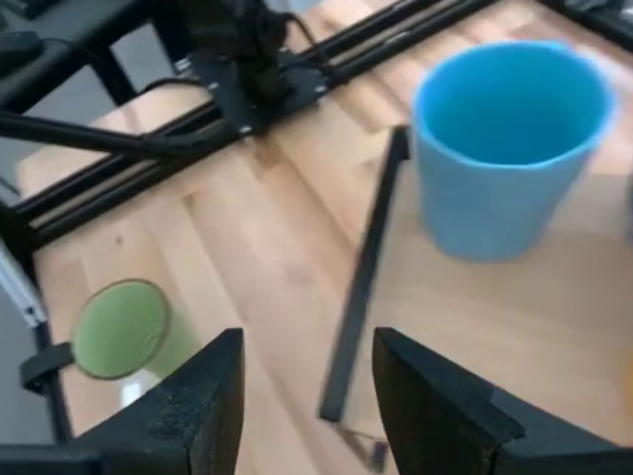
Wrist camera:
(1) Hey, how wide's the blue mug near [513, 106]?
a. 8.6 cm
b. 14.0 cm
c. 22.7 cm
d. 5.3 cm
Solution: a
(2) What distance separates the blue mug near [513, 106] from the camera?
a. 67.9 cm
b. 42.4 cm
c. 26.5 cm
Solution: c
